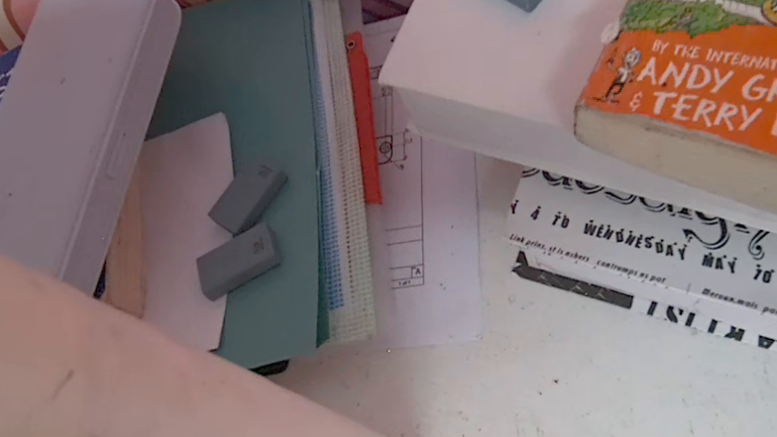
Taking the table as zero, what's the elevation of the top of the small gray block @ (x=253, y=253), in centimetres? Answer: 4.0
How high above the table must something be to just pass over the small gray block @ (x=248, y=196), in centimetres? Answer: 3.6
